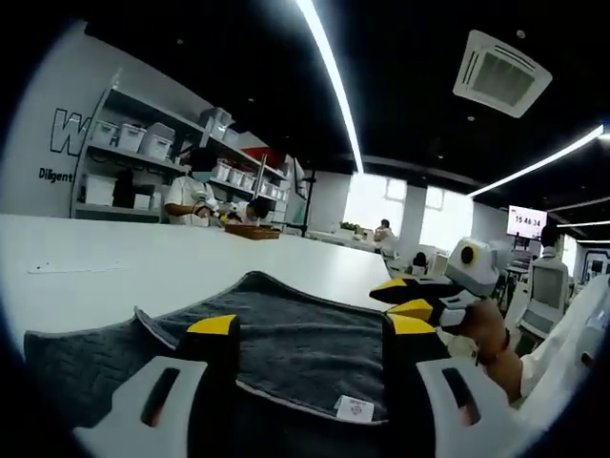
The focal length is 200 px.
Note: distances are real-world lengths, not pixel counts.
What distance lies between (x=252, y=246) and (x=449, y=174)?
16.975ft

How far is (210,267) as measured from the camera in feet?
1.574

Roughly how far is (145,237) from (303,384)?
733 mm

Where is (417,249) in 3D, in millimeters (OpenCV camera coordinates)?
(2944, 557, 4811)

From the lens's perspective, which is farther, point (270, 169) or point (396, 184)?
point (396, 184)

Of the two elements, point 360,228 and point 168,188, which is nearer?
point 168,188

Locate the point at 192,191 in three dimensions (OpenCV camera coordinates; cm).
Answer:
(-90.5, -29.1, 137.1)

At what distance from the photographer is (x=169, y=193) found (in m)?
1.286

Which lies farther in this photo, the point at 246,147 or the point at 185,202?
the point at 246,147

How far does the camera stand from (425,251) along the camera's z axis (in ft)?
15.562

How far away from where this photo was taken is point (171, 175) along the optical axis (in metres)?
2.259

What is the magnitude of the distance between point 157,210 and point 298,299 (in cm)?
229.1

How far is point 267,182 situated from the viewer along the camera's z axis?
13.110 feet

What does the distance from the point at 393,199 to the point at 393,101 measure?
313.7 centimetres

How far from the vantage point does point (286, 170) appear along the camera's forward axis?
451.2 centimetres

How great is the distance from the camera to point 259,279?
412 millimetres

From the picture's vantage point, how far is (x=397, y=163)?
4.419 m
